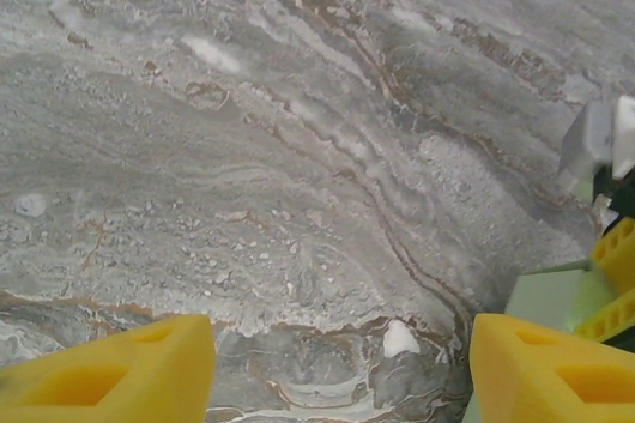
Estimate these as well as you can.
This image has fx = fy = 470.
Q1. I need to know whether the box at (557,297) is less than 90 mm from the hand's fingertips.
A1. no

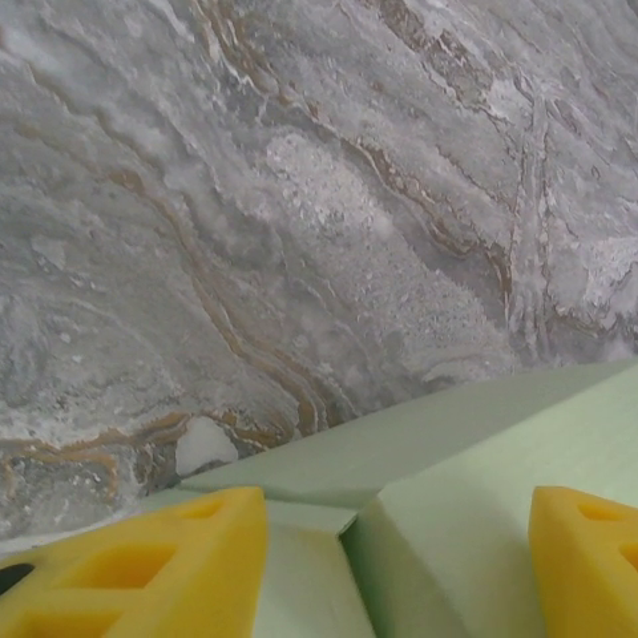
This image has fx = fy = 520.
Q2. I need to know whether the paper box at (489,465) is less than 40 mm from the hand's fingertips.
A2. yes

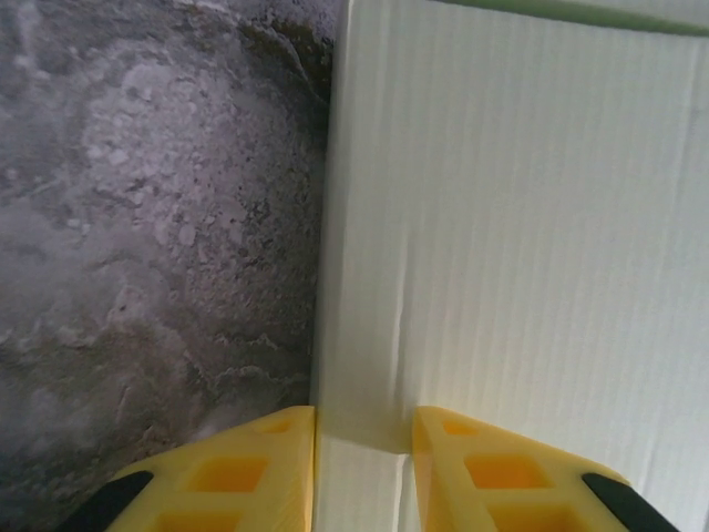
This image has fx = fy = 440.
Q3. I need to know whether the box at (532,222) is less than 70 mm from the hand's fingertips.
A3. yes

